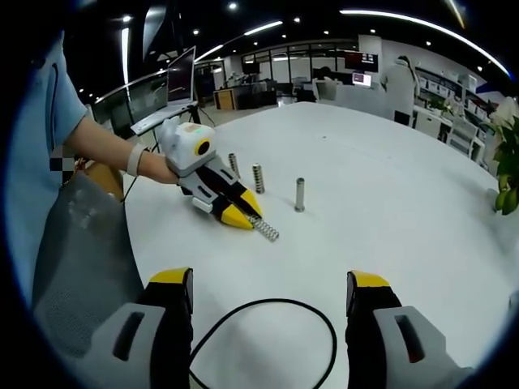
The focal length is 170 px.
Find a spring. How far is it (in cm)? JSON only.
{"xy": [262, 226], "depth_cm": 24.7}
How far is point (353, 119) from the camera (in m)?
0.695
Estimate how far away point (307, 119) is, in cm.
68.4
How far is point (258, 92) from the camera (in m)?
4.374
